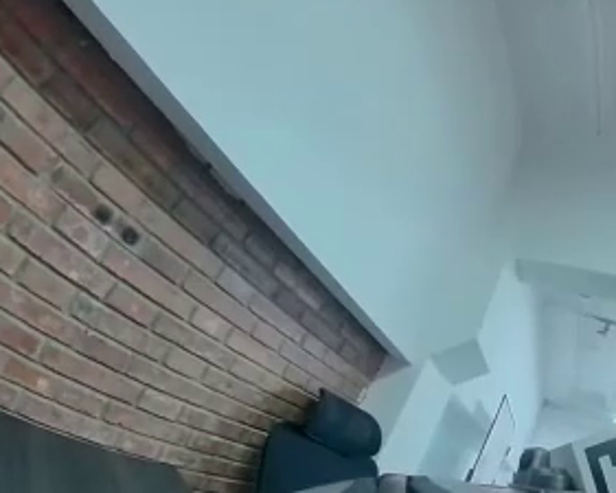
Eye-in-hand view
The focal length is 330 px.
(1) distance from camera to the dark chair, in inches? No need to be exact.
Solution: 36
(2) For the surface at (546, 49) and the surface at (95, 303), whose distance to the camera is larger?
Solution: surface at (546, 49)
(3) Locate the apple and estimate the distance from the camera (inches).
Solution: apple not found
